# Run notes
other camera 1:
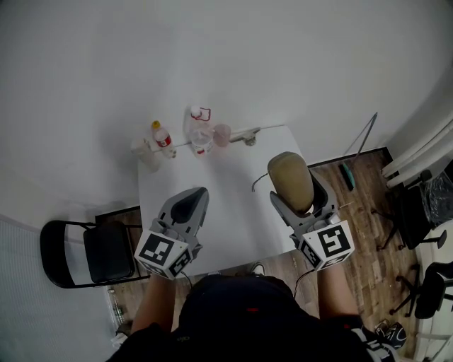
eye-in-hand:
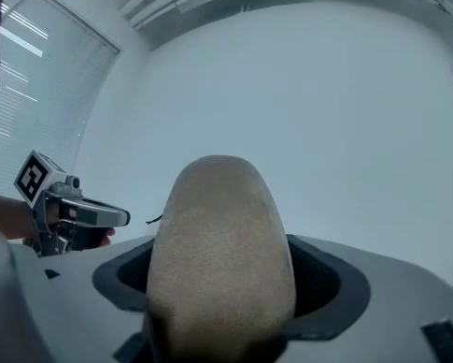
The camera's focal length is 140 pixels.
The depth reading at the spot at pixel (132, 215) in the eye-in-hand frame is 801 mm.
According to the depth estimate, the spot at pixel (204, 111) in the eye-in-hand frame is 695 mm from the camera.
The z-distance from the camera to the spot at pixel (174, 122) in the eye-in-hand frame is 772 mm.
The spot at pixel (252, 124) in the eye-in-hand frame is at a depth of 588 mm.
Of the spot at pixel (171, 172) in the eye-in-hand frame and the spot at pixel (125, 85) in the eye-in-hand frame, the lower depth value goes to the spot at pixel (171, 172) in the eye-in-hand frame.
